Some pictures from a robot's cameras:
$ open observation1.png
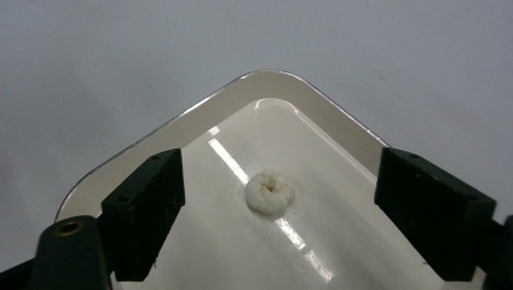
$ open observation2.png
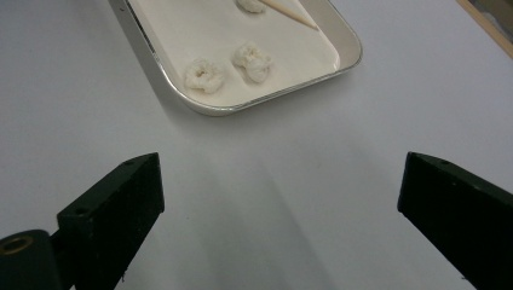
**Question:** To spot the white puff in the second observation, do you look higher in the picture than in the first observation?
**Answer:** Yes.

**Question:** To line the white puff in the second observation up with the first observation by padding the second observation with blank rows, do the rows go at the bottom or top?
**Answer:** Top.

